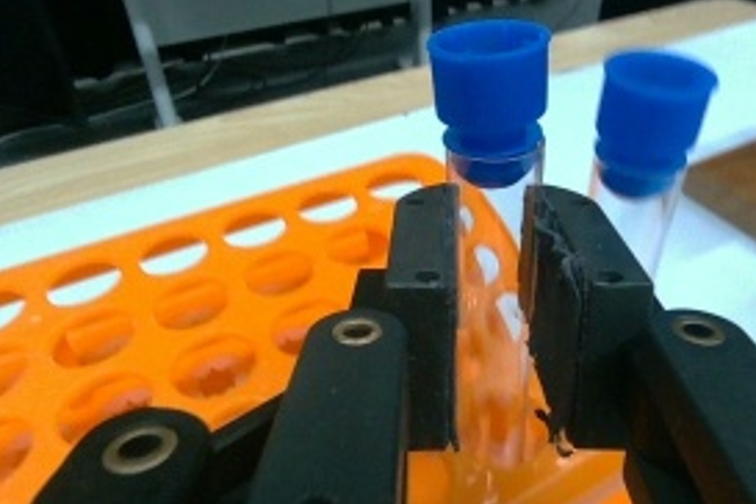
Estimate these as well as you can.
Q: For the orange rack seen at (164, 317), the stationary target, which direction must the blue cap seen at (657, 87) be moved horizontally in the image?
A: Left
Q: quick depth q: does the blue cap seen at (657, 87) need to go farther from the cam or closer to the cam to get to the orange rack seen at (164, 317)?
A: Farther
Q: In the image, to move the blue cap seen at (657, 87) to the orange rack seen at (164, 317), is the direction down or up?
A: Down
